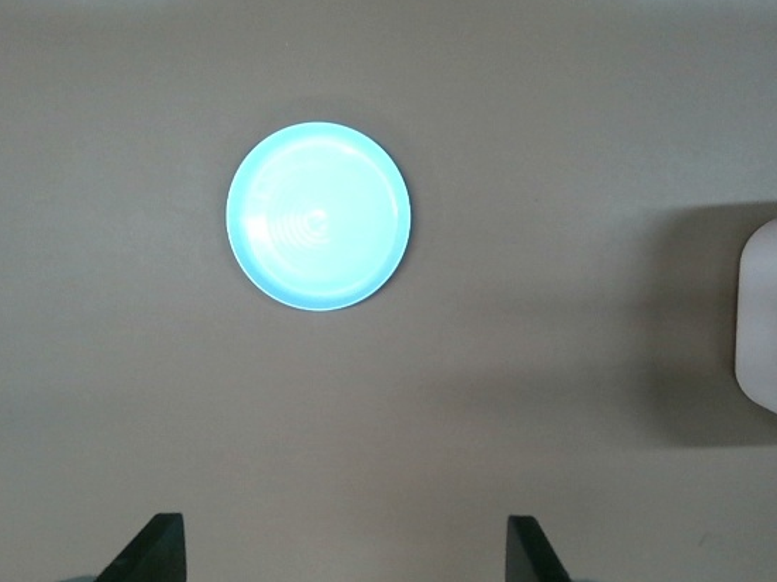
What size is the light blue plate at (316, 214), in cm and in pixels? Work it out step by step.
Real size ≈ 18.5 cm
Edges: (317, 123), (317, 310)
Apparent size = 310 - 123 = 187 px
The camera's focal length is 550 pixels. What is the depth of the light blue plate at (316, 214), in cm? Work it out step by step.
Depth = focal length · real size / apparent size = 550 · 18.5 / 187 = 54.4 cm
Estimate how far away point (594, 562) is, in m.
0.612
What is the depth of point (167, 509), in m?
0.613
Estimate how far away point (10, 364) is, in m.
0.593
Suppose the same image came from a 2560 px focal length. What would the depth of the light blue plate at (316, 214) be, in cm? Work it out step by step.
Depth = focal length · real size / apparent size = 2560 · 18.5 / 187 = 253.3 cm
